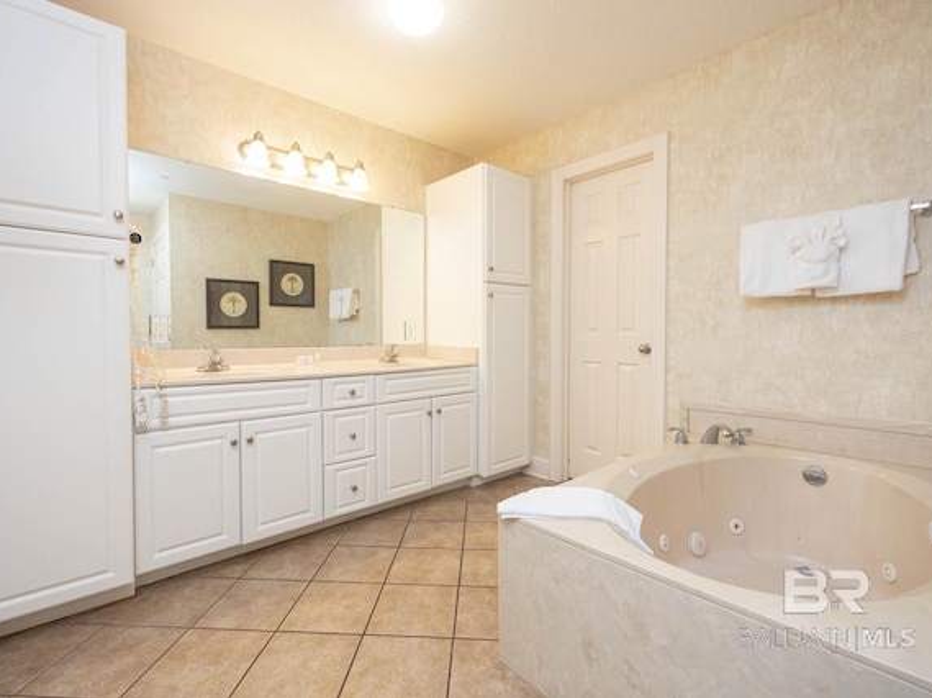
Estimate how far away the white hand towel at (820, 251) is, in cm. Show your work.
Edges: (817, 215), (817, 289)
Physical span ≈ 29.8 cm
Span in the image = 289 - 215 = 74 px
Focal length ≈ 440 px
Distance = focal length * physical span / span in the image = 440 * 29.8 / 74 = 177.2 cm
